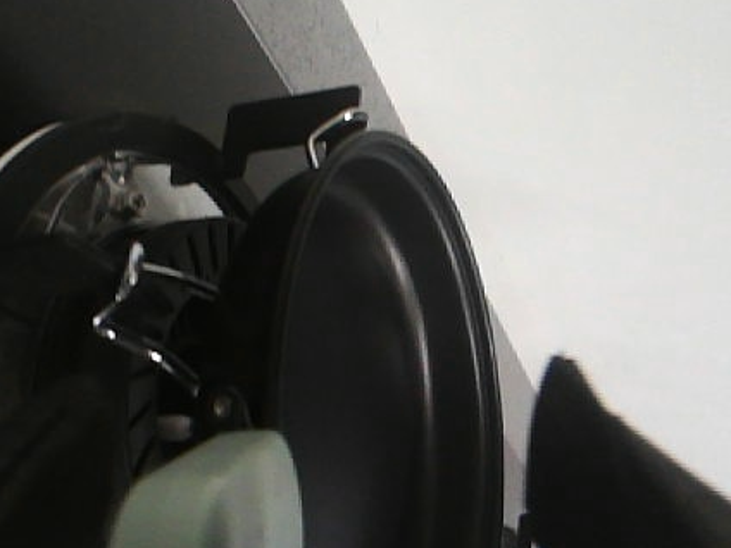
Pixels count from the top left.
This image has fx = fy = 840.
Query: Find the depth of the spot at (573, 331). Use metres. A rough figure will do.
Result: About 0.75 metres.
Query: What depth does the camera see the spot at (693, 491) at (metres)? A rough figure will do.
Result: About 0.08 metres.
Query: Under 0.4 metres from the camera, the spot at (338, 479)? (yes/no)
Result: Yes.
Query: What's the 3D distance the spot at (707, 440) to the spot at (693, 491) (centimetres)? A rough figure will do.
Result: Roughly 89 centimetres.
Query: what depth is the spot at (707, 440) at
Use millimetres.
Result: The depth is 898 millimetres.
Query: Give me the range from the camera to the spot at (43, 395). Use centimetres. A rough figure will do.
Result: Around 10 centimetres.
